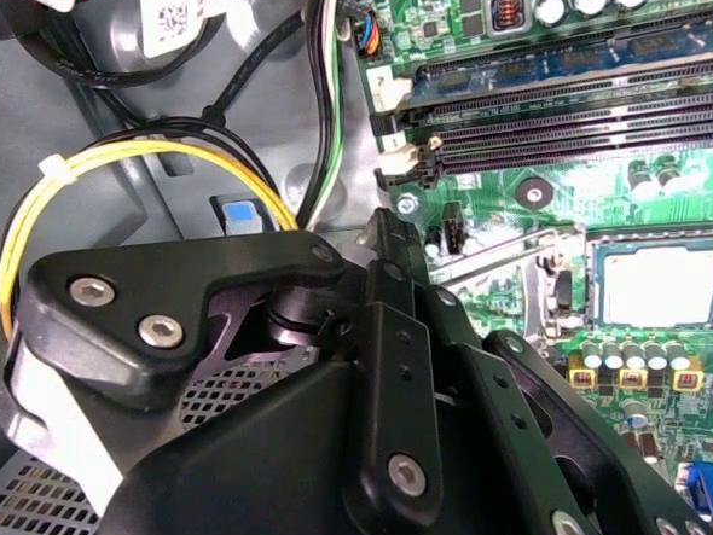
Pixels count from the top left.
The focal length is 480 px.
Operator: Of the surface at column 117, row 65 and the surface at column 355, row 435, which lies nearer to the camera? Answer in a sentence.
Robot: Out of the surface at column 117, row 65 and the surface at column 355, row 435, closest to the camera is the surface at column 355, row 435.
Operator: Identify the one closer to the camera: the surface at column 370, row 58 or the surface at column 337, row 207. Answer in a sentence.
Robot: Between the surface at column 337, row 207 and the surface at column 370, row 58, the nearer to the camera turns out to be the surface at column 370, row 58.
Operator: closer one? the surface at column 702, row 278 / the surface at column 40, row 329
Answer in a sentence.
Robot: Between the surface at column 702, row 278 and the surface at column 40, row 329, the one that comes first in depth is the surface at column 40, row 329.
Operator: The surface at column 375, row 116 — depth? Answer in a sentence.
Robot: The range from the camera to the surface at column 375, row 116 is 5.5 inches.
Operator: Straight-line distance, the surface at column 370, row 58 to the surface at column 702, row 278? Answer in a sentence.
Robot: In the real scene, the surface at column 370, row 58 and the surface at column 702, row 278 are separated by 5.0 inches, point to point.
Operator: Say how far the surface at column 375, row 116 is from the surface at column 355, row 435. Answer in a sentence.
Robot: A straight line from the surface at column 375, row 116 to the surface at column 355, row 435 would be 3.9 inches long.
